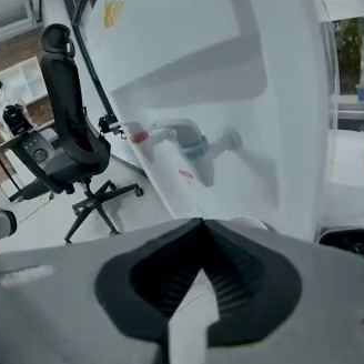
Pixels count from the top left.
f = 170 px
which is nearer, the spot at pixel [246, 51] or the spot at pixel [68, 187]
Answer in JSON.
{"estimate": "spot at pixel [246, 51]"}

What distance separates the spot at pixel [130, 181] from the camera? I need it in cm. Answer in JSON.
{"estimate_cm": 154.5}

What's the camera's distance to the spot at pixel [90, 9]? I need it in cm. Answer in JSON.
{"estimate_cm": 104.0}

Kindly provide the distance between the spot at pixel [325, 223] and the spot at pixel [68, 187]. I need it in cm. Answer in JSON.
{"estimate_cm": 120.7}

